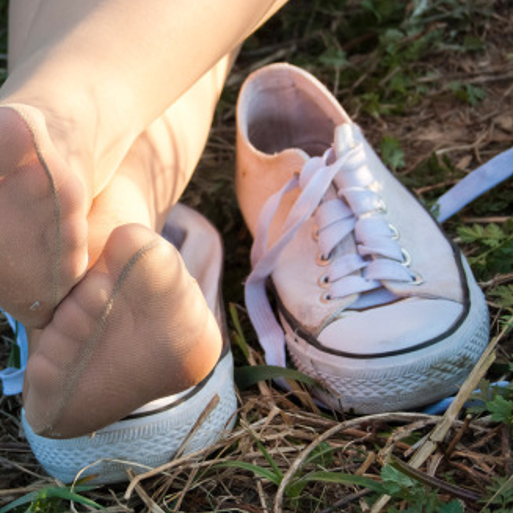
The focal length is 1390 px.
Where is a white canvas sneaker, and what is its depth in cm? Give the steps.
Position in the image: (347, 256)
Opposite edges: (253, 74), (425, 403)
Span in pixels = √((425 - 253)² + (403 - 74)²) = 371 px
True span ≈ 20.0 cm
Depth = focal length × true span / span in pixels = 1390 × 20.0 / 371 = 74.9 cm
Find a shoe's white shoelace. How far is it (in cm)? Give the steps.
Position in the image: (330, 232)
Opposite edges: (267, 361), (364, 151)
Span in pixels = √((364 - 267)² + (361 - 151)²) = 231 px
True span ≈ 12.5 cm
Depth = focal length × true span / span in pixels = 1390 × 12.5 / 231 = 75.2 cm
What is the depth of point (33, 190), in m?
0.597
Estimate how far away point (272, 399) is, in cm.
71.7
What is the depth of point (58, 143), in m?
0.608
